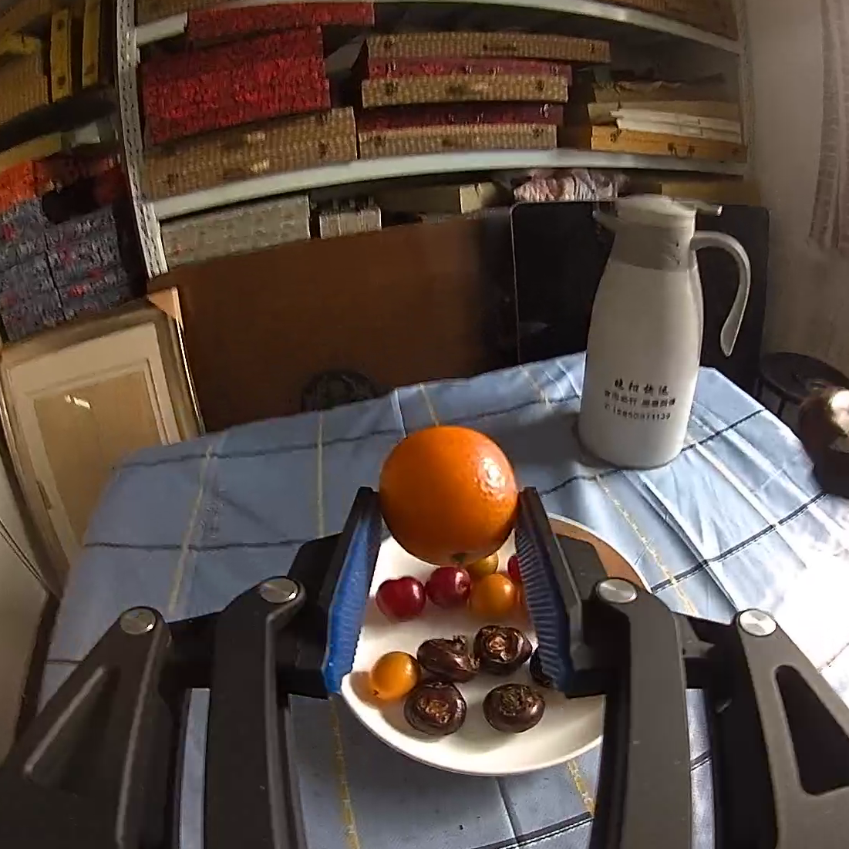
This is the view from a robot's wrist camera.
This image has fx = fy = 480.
### If the camera moved only as far as the white thermos jug is away, would it still fall short of the orange seen at (446, 481)?
A: yes
B: no
B

### If a tape measure were stretched from the orange seen at (446, 481) to the white thermos jug, which way would it unroll in the image, right or left?
A: left
B: right
B

### Moving the center of a region of interest from the orange seen at (446, 481) over to the white thermos jug, is the horizontal move to the left or right?
A: right
B: left
A

### Pulling the white plate seen at (570, 728) to centre it in the picture: is the trailing edge its left or right side?
A: left
B: right
B

### If the image were displayed upside down on a monitor, which of the orange seen at (446, 481) or the white thermos jug would a viewer see further down the screen?
A: the orange
B: the white thermos jug
B

### In a y-up frame laid over the photo, is the y component of the offset vector from the white thermos jug toward the orange seen at (446, 481) negative or positive?
A: negative
B: positive
A

